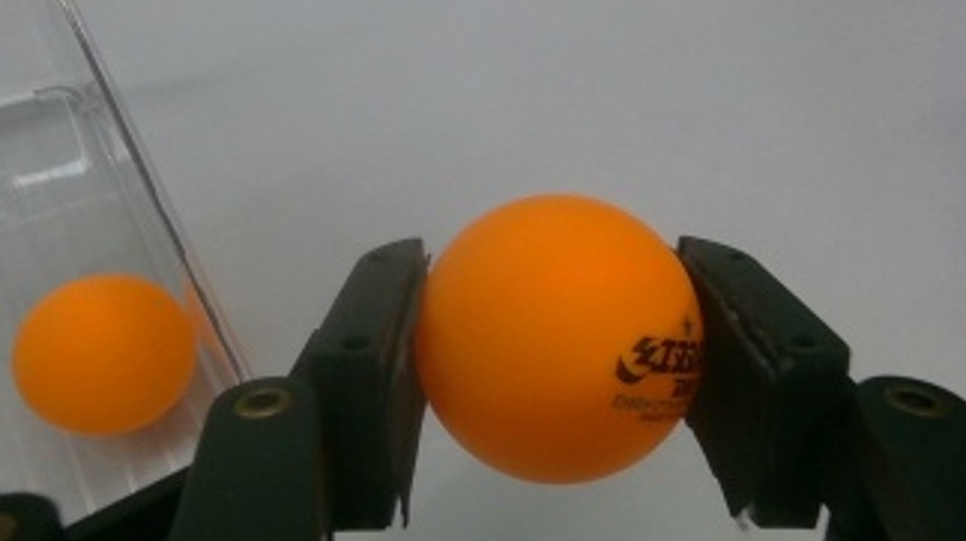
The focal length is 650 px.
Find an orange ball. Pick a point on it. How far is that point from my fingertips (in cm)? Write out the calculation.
Where the fingertips would meet: at (543, 294), depth ≈ 11.4 cm
Orange ball: at (106, 348), depth ≈ 15.0 cm
Forward = object depth - fingertip depth = 15.0 - 11.4 = 3.6 cm
Right of the fingertips ≈ -9.8 cm
Down from the fingertips ≈ 1.5 cm
Total distance = sqrt(forward^2 + right^2 + down^2) = sqrt(3.6^2 + (-9.8)^2 + 1.5^2) = 10.5 cm
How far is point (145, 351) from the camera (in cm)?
15.5
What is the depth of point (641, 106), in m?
0.289
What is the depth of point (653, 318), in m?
0.071
